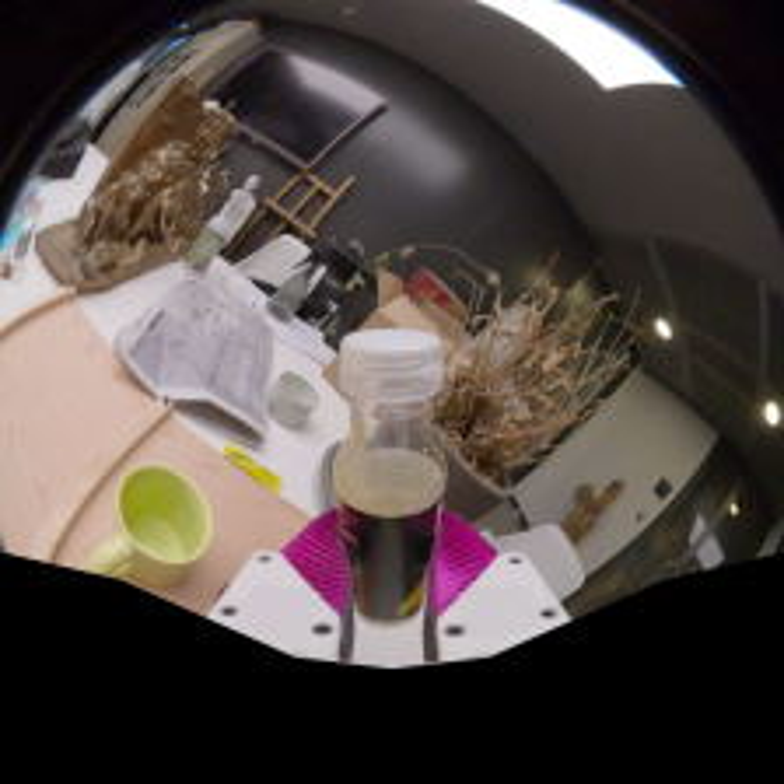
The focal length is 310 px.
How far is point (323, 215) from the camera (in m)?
1.94
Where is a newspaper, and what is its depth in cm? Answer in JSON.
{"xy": [194, 344], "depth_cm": 42.2}
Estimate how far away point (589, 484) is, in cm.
292.7
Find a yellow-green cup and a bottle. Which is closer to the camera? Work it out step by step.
Yellow-green cup: pixel (166, 519), depth ≈ 19.4 cm
Bottle: pixel (390, 470), depth ≈ 9.8 cm
Depths: 9.8 < 19.4
Closer to the camera: bottle
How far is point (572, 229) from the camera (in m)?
2.24
